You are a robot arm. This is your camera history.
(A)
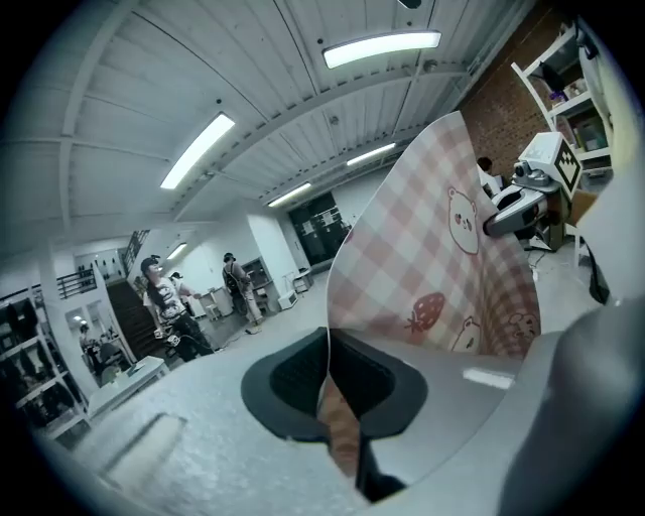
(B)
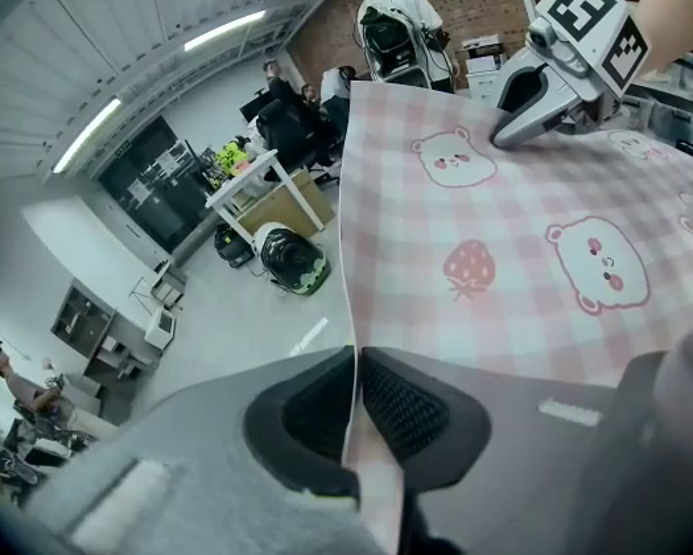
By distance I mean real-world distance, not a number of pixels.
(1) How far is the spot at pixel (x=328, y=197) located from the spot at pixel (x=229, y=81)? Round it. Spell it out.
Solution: three hundred eighty-six centimetres
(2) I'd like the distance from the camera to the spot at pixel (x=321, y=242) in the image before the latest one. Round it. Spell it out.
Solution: five hundred fifty-one centimetres
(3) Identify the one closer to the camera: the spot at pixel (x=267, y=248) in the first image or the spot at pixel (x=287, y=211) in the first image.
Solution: the spot at pixel (x=267, y=248) in the first image
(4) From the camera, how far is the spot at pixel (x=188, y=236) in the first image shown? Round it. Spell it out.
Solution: three hundred sixty-eight centimetres
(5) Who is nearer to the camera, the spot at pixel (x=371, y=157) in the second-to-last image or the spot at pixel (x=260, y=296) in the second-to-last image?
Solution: the spot at pixel (x=260, y=296) in the second-to-last image
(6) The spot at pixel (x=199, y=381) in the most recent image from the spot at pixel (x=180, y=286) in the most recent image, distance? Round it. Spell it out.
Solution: two hundred four centimetres
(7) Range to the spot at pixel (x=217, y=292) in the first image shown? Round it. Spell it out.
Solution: three hundred fifty-seven centimetres
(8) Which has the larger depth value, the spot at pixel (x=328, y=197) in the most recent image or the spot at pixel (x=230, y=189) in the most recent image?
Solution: the spot at pixel (x=328, y=197) in the most recent image
